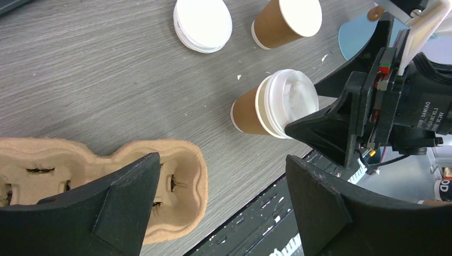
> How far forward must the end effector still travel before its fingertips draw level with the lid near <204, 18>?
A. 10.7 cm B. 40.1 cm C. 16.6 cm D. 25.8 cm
D
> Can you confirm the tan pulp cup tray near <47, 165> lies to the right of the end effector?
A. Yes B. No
B
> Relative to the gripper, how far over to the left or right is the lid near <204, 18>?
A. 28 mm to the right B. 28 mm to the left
B
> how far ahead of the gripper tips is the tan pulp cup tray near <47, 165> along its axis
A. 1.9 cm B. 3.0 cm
B
